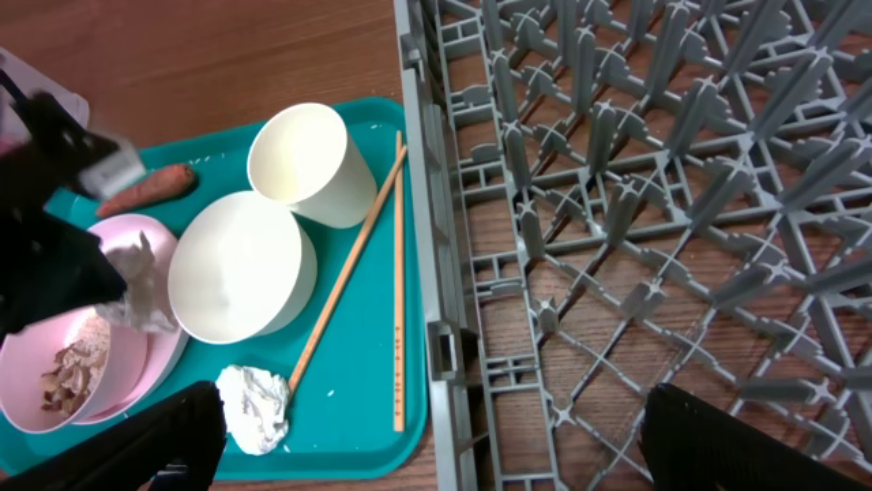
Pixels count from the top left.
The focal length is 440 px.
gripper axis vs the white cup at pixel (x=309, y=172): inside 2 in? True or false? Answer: False
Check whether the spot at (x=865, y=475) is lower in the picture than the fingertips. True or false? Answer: True
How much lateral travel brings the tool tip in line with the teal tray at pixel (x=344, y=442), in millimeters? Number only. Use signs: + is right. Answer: -65
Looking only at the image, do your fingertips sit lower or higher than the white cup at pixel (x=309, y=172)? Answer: Lower
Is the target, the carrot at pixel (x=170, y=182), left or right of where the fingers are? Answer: left
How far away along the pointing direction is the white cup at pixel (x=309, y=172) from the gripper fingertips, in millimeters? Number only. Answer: 265
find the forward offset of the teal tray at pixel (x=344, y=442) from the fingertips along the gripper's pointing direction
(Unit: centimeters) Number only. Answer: 15.9
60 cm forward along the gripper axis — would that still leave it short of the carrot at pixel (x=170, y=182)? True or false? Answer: False
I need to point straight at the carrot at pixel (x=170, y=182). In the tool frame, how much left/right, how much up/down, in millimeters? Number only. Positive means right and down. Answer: (-248, 48)
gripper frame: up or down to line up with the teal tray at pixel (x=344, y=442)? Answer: down
